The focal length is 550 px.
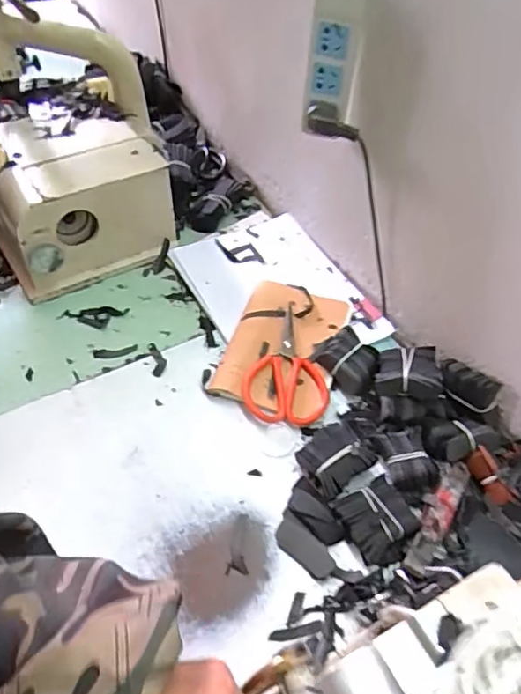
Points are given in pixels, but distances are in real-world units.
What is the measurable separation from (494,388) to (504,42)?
365mm

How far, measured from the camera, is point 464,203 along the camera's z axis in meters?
0.67

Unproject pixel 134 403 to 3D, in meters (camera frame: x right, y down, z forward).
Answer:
(-0.154, 0.070, 0.679)

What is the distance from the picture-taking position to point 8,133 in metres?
0.82

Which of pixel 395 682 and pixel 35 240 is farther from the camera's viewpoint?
pixel 35 240

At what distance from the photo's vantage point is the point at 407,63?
606 millimetres

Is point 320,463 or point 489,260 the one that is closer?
point 320,463

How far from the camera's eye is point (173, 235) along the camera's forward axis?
84.3 cm

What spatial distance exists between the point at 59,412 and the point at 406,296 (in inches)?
18.26

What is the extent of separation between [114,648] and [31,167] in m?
0.65

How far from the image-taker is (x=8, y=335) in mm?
744

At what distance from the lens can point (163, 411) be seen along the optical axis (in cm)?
67.5

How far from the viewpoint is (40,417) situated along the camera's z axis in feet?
2.17

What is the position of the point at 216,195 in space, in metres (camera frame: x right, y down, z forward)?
(-0.072, -0.249, 0.916)

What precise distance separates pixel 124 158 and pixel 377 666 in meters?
0.69

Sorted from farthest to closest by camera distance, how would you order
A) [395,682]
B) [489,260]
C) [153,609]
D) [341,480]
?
[489,260], [341,480], [395,682], [153,609]

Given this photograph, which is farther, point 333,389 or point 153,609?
point 333,389

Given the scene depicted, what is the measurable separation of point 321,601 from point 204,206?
2.013ft

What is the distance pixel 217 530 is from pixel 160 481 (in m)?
0.09

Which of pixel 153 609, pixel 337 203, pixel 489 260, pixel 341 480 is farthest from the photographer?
pixel 337 203

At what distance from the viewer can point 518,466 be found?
0.59 meters

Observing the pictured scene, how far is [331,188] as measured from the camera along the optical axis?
765mm

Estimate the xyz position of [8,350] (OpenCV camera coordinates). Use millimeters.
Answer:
(-327, 5, 730)
